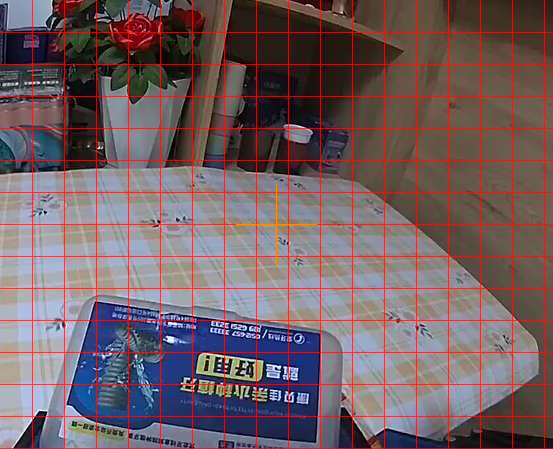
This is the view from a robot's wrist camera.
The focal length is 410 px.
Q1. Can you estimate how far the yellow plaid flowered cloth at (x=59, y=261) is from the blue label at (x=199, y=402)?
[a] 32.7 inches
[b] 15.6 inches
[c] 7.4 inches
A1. [b] 15.6 inches

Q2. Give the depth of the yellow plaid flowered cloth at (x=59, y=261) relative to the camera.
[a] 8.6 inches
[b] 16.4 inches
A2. [b] 16.4 inches

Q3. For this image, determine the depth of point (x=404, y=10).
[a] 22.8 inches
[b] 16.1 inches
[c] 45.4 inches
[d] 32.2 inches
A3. [d] 32.2 inches

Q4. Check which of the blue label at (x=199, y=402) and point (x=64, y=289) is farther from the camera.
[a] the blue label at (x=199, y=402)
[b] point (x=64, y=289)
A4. [b] point (x=64, y=289)

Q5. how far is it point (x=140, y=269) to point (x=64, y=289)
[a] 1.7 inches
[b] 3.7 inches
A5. [b] 3.7 inches

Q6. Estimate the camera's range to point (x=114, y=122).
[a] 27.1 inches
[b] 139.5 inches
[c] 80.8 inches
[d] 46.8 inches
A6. [a] 27.1 inches

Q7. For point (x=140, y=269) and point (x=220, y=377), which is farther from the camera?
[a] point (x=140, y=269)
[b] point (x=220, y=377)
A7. [a] point (x=140, y=269)

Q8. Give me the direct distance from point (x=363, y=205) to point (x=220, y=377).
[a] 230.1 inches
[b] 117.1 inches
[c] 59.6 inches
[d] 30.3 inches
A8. [d] 30.3 inches

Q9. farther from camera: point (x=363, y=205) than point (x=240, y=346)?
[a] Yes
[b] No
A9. [a] Yes

